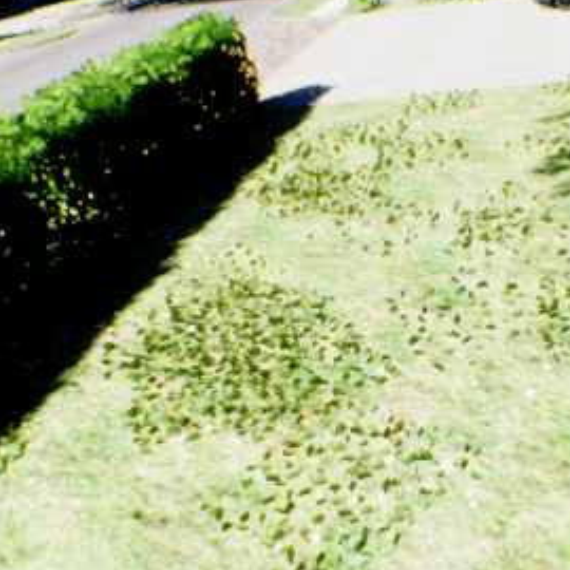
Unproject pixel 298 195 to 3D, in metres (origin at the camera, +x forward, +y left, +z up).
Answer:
(10.03, -0.28, 1.27)

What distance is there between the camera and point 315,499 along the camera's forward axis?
4.84 metres

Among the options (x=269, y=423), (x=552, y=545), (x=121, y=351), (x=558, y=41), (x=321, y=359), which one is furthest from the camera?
(x=558, y=41)

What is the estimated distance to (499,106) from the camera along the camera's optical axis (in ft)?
38.5

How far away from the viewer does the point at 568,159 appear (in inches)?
357

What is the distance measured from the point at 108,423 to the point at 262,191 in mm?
4949

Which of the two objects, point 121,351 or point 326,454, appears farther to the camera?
point 121,351

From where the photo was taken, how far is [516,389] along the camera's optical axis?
5.25 meters

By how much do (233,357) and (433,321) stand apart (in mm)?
1933

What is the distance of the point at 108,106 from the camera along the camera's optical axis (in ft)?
32.7

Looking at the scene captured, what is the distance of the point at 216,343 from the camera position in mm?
7075

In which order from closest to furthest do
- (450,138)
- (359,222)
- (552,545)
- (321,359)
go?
(552,545) → (321,359) → (359,222) → (450,138)

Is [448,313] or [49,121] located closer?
[448,313]

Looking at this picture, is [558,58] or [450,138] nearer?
[450,138]

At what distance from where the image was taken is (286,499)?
4.92 meters

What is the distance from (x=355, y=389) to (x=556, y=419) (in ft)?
5.73

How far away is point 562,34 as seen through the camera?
1536 cm

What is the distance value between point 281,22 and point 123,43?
5.77m

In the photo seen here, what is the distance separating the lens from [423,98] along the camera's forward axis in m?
13.0

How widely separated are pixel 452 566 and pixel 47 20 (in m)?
38.3

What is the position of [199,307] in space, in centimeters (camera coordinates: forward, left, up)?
(771, 85, -26)

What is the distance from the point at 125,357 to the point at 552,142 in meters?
6.62

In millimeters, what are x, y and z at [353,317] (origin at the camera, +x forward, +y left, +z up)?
(6843, -728, -335)
